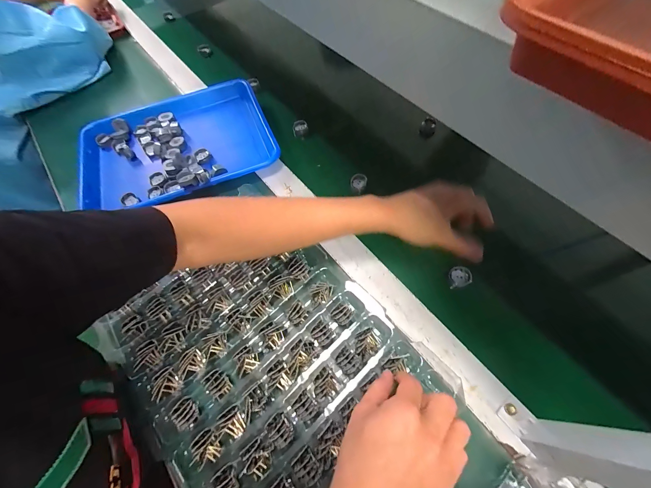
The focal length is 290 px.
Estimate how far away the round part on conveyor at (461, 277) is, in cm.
40.0
